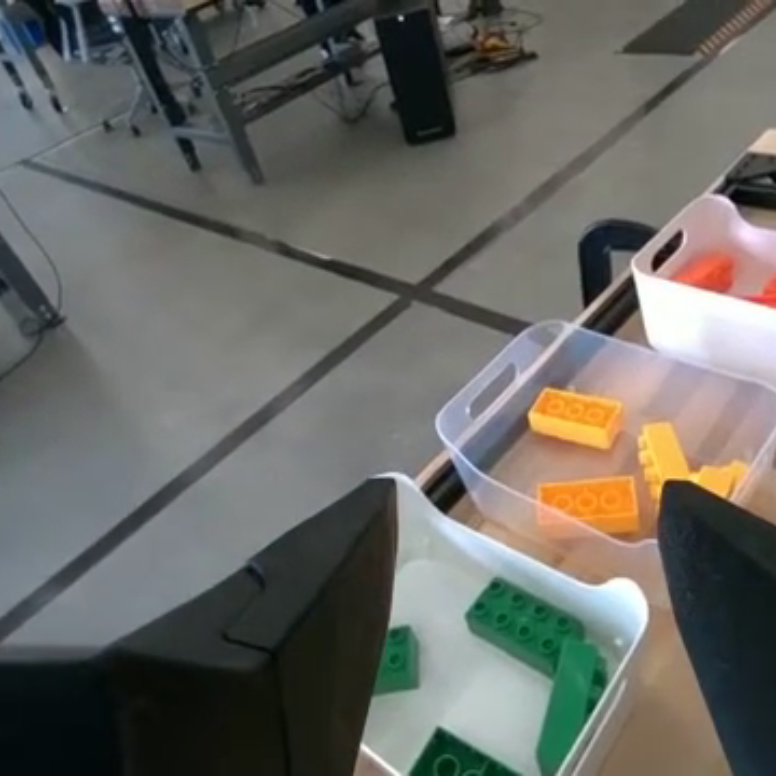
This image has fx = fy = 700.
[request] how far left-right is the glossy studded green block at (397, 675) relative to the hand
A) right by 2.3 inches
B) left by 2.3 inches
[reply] B
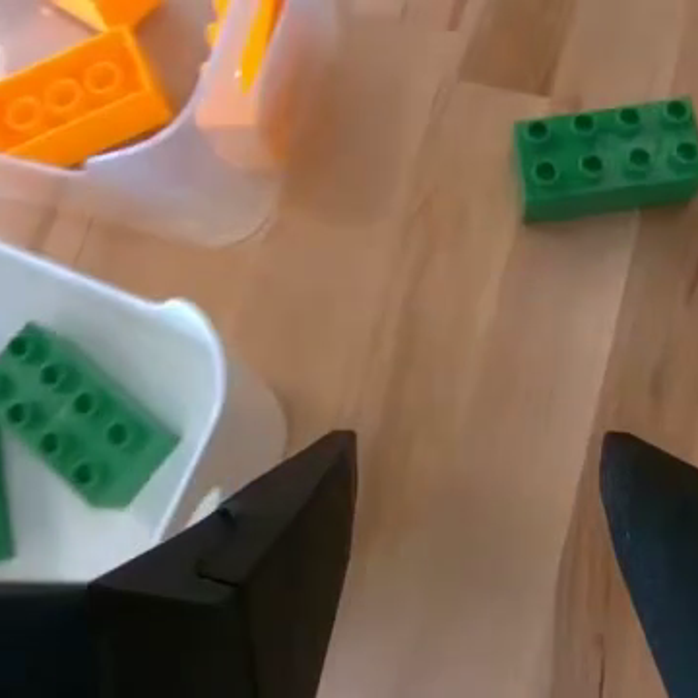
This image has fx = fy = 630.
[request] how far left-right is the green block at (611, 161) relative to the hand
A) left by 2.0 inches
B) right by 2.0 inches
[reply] B
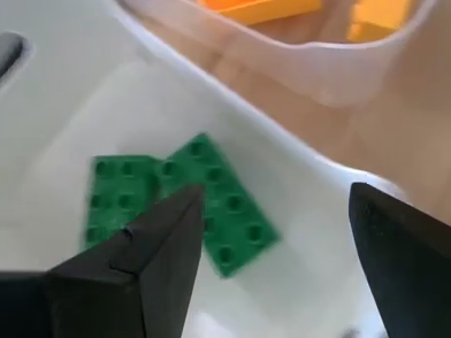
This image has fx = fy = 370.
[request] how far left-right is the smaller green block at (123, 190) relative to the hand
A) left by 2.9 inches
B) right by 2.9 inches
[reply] A
